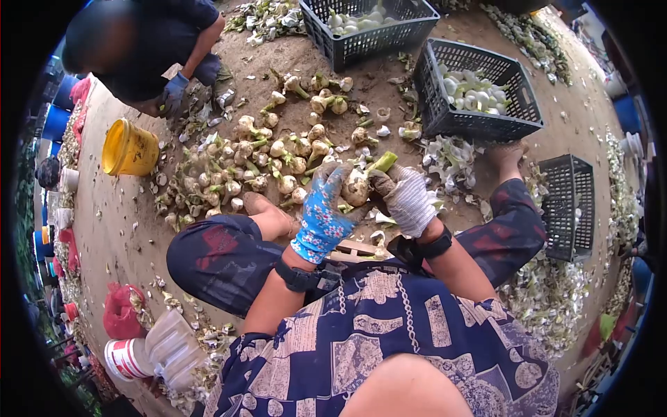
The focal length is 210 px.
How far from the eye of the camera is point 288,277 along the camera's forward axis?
0.302 m

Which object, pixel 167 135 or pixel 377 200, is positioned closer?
pixel 377 200

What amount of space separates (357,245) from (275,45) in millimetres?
907

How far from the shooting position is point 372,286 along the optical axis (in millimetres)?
287

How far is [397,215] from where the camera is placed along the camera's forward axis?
287 millimetres

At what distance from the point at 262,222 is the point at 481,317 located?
1.592 ft

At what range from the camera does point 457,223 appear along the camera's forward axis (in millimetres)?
682

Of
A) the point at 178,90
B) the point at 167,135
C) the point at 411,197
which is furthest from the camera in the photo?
the point at 167,135

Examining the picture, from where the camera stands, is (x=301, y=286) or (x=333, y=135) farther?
(x=333, y=135)

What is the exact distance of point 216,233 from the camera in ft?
1.041

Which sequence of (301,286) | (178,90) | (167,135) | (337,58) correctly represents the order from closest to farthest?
(301,286) < (178,90) < (337,58) < (167,135)

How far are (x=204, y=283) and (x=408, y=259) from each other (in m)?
0.333

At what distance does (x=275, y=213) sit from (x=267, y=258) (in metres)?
0.258

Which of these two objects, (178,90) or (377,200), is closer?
(377,200)

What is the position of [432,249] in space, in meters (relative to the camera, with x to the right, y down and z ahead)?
(0.148, 0.058, 0.301)

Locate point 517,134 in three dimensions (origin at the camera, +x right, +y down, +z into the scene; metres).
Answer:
(0.694, -0.294, 0.558)

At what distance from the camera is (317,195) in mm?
290

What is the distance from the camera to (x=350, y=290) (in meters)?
0.304

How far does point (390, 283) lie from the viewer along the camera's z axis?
29.8cm

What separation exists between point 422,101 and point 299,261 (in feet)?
2.264

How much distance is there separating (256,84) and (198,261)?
0.747m

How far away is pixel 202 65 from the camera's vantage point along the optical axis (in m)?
0.513

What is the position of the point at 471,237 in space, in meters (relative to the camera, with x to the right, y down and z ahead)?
(0.325, 0.064, 0.437)
